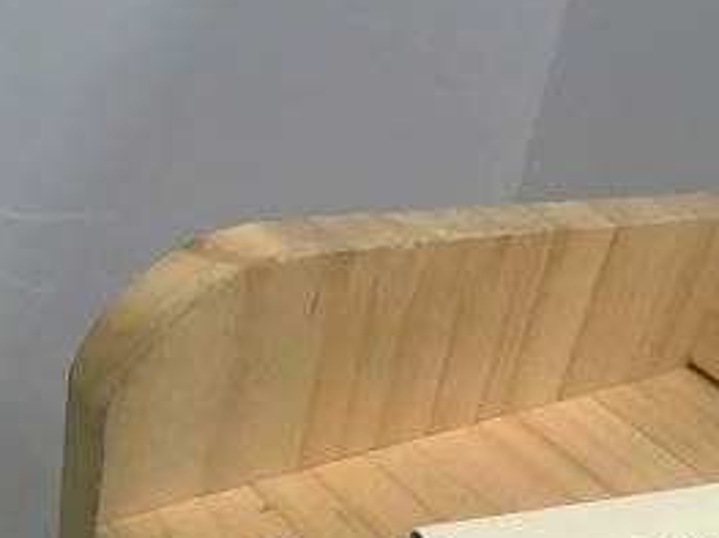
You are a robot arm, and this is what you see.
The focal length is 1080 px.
Can you measure pixel column 630, row 342 to pixel column 231, row 266?
[A] 13.0 cm
[B] 7.7 cm
A

Depth ordering question: pixel column 630, row 342 in front of pixel column 463, row 50 relative to the camera?
[A] No
[B] Yes
B

So which is further, pixel column 673, row 320 or pixel column 356, row 375?
[A] pixel column 356, row 375
[B] pixel column 673, row 320
B

Which lies at a shorter distance from the camera: pixel column 690, row 293 or pixel column 302, row 307?
[A] pixel column 690, row 293
[B] pixel column 302, row 307
B

What's the range from the camera to pixel column 231, row 266?
[A] 31.2 cm
[B] 20.1 cm
B

How far would I have to move to get from pixel column 356, row 375 to pixel column 302, row 307 in a straight line?
[A] 2.5 cm
[B] 4.0 cm
A

I want to know how far pixel column 673, row 320 is from pixel column 690, row 293.
0.9 cm

